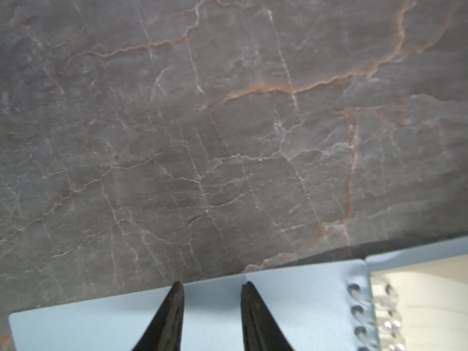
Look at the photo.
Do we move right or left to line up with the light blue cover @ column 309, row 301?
Looks like right.

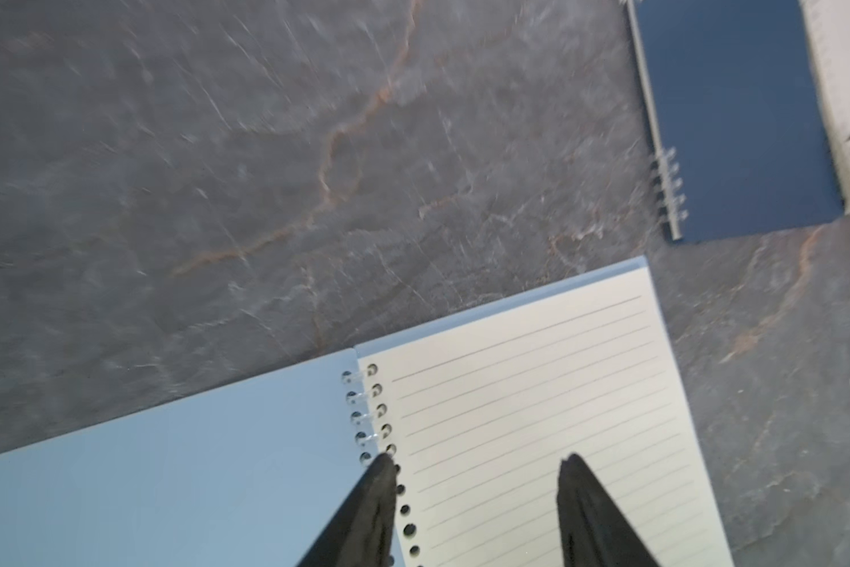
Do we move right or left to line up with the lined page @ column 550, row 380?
Looks like right.

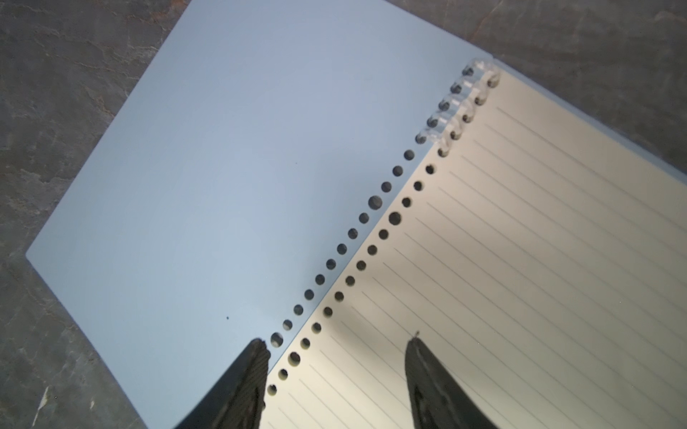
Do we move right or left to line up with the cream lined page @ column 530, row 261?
Looks like right.

